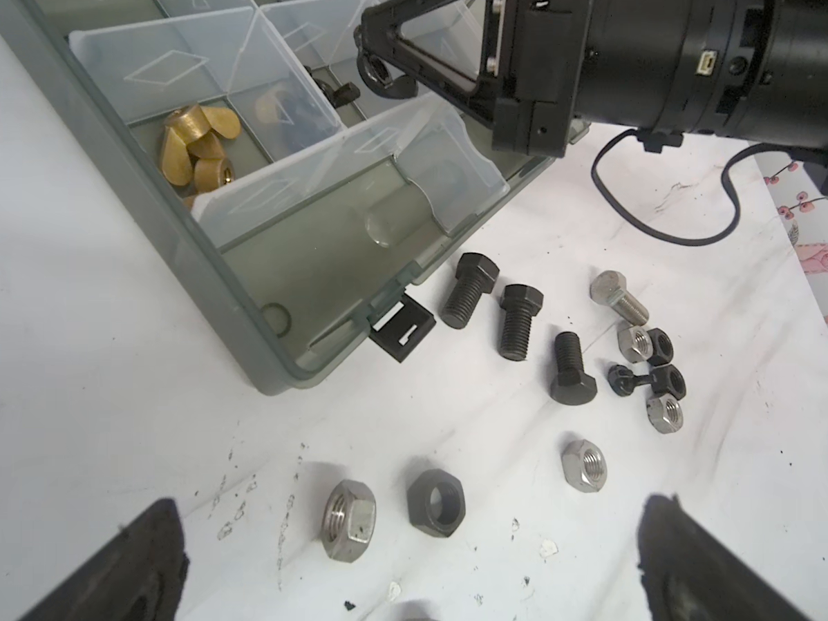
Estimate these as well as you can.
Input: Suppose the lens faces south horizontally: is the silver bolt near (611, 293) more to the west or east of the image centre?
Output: West.
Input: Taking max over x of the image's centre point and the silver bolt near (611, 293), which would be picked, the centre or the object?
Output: The object.
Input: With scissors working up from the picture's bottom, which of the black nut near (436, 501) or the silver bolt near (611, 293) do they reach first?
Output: The black nut.
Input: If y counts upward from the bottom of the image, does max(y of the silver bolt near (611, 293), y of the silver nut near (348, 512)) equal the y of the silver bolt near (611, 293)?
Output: Yes.
